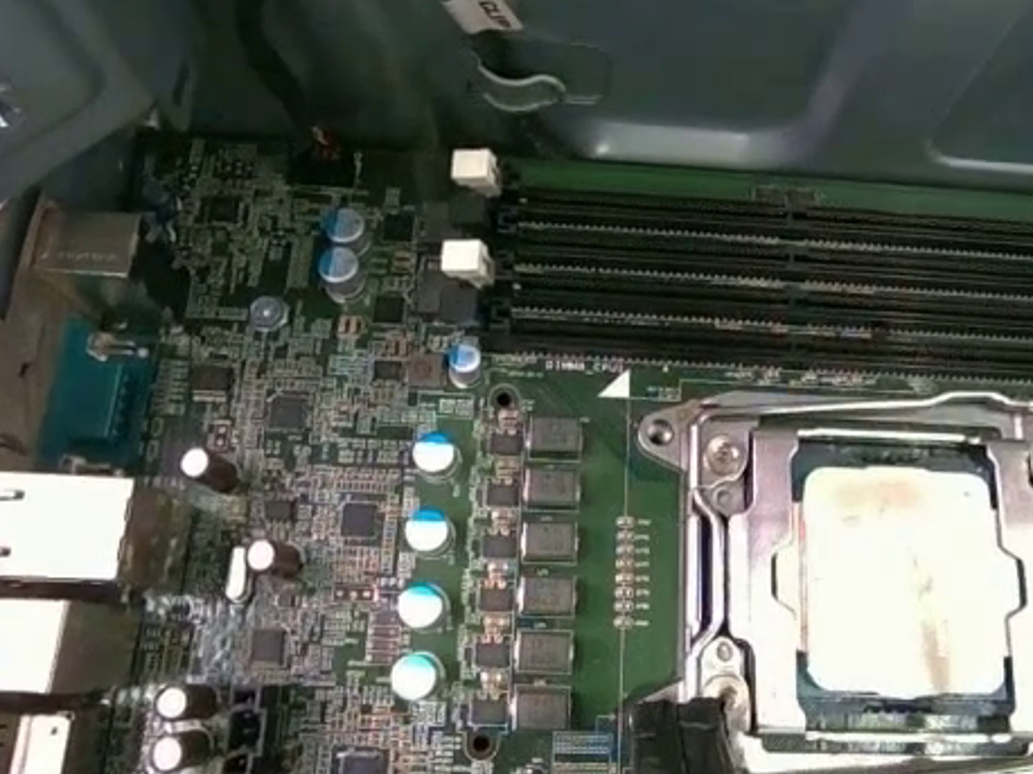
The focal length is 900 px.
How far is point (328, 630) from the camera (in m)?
0.170
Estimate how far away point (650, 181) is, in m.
0.203
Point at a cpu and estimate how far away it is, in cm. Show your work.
Position in the image: (905, 583)
Opposite edges: (907, 465), (907, 698)
Size in pixels = 698 - 465 = 233 px
True size ≈ 4.5 cm
Distance from the camera = focal length × true size / size in pixels = 900 × 4.5 / 233 = 17.4 cm
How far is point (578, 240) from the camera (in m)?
0.193
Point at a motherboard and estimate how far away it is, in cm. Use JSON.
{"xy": [352, 517], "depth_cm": 17.6}
